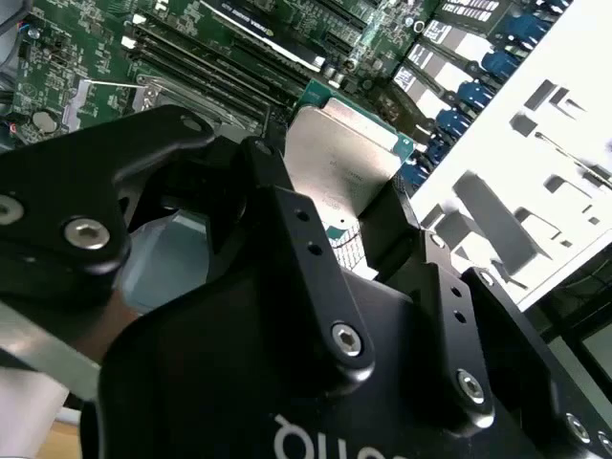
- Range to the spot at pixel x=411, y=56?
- About 0.313 m
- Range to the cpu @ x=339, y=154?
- About 0.140 m
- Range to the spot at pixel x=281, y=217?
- About 0.086 m
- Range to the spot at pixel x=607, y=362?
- About 1.285 m
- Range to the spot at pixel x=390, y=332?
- About 0.086 m
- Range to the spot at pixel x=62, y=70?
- About 0.323 m
